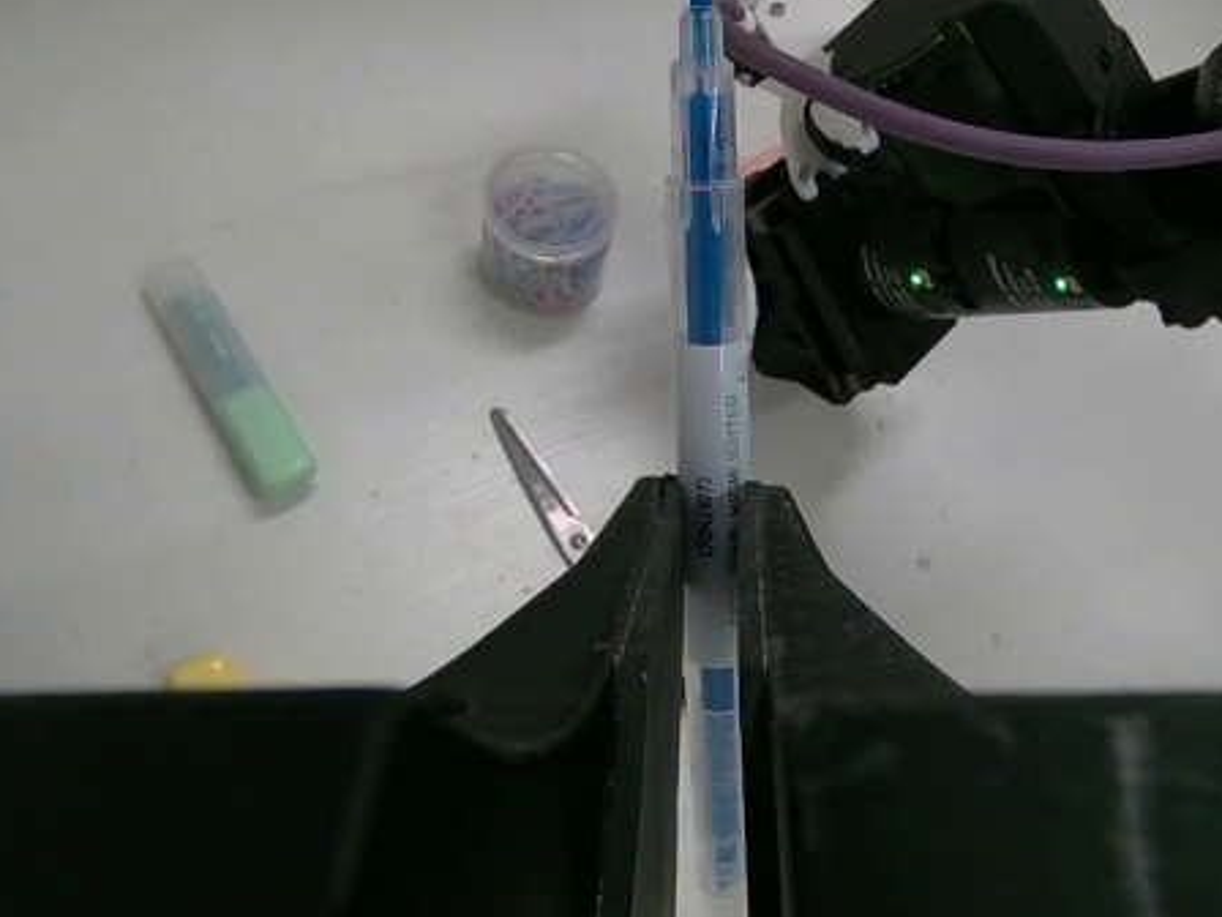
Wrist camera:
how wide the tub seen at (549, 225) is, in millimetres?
roughly 57 mm

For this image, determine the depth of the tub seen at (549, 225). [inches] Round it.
roughly 18 in

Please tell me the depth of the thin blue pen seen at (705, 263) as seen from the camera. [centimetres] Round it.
roughly 13 cm

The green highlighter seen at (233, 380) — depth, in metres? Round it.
roughly 0.43 m

